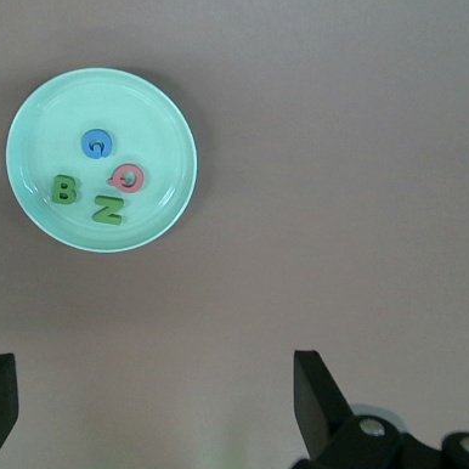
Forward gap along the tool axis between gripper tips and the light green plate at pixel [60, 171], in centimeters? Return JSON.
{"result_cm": 35.8}
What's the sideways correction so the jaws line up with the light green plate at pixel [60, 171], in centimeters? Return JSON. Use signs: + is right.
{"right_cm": -12.4}
